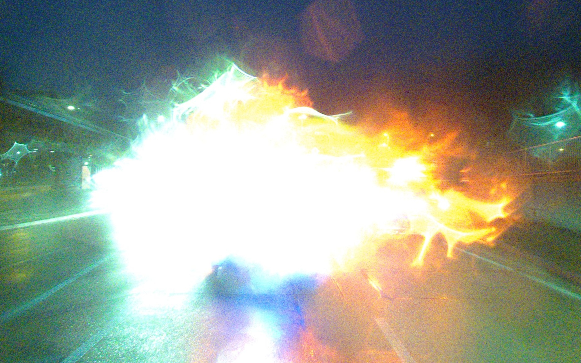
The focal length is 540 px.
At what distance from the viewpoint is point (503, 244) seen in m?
11.7

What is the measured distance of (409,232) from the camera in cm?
1182

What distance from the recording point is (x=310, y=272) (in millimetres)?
7654

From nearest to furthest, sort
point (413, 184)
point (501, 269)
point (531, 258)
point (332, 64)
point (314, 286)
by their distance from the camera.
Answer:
point (314, 286) → point (501, 269) → point (531, 258) → point (413, 184) → point (332, 64)

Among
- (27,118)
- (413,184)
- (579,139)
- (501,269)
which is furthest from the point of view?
(27,118)

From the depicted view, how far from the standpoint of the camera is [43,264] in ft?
30.2

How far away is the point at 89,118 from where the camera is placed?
4445 centimetres

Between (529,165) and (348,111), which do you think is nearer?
(529,165)

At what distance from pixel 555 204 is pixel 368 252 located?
7858mm

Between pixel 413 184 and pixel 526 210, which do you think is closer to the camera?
pixel 413 184

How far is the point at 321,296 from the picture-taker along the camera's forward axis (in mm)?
7455

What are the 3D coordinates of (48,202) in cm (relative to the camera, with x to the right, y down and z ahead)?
(-993, 84, 2207)

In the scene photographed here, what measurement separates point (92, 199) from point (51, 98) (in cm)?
972

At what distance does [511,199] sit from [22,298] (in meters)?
17.8

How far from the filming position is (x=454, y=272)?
29.2 feet

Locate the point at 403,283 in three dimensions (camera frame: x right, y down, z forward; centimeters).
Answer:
(165, 142, 788)

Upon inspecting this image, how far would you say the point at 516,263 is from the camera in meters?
9.86

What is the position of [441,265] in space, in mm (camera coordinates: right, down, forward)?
(2654, 1414, 9503)

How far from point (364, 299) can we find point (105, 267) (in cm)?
448

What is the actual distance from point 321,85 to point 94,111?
20.8m

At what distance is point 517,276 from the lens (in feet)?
27.5

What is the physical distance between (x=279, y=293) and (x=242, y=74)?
19.4 m

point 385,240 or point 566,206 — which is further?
point 566,206
